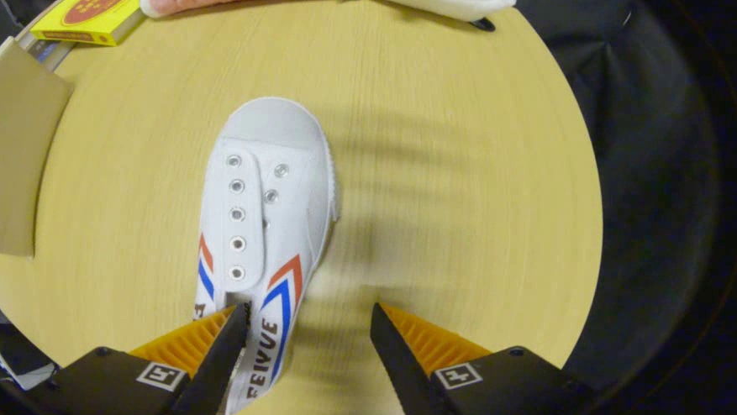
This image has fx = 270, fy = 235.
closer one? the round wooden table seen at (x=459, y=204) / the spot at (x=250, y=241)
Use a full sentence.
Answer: The round wooden table seen at (x=459, y=204) and the spot at (x=250, y=241) differ in depth, and the closer of them is the spot at (x=250, y=241).
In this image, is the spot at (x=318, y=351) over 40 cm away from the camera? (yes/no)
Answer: no
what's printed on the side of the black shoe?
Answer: shoe is white, it says FEIYUE
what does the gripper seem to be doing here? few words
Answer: handling a shoe on a table
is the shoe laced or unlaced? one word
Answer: unlaced
